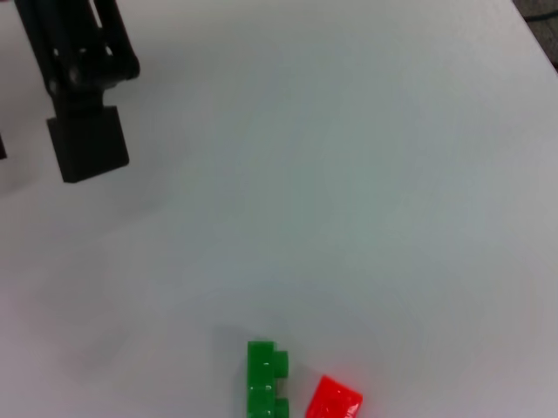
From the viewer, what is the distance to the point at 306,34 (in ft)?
0.744

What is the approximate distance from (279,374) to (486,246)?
8.9cm

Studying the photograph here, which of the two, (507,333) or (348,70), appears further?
(348,70)

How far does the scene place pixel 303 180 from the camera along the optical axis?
211 millimetres

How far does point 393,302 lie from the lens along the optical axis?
0.197m

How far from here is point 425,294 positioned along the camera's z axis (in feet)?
0.643

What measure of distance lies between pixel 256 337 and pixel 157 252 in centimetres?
5.2

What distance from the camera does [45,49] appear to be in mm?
149

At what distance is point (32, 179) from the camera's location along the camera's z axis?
0.735 feet

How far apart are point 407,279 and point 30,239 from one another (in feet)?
0.493

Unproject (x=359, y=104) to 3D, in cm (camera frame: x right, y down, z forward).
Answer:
(3.5, -4.4, 21.7)

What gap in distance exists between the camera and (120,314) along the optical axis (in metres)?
0.207

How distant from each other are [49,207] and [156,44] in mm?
83

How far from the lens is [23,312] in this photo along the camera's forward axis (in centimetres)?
21.1

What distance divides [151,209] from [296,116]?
7.0 centimetres

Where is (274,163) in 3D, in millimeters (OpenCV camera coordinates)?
(0, -20, 215)

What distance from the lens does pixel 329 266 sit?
20.2cm

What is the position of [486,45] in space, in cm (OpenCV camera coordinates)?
(8.6, -6.8, 21.7)

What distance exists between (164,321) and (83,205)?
2.34 inches
